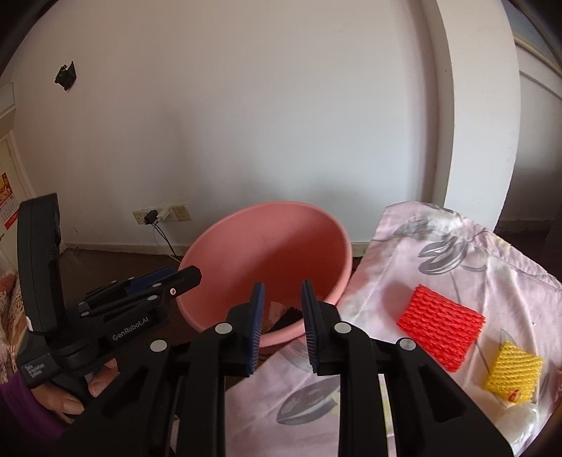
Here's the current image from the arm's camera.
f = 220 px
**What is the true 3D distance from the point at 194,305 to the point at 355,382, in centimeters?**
I get 24.1cm.

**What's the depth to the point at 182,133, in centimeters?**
Close to 67.1cm.

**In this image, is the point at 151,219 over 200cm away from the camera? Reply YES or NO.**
NO

